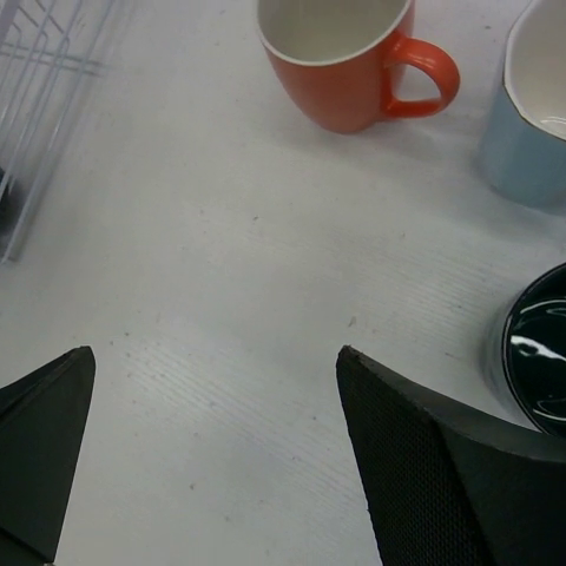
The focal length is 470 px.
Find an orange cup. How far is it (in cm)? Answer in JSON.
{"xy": [337, 65], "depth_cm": 22.8}
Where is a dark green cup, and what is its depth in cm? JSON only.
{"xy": [550, 355], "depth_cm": 25.9}
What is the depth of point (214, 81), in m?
0.369
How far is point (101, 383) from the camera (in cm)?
36.5
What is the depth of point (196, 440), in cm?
33.0
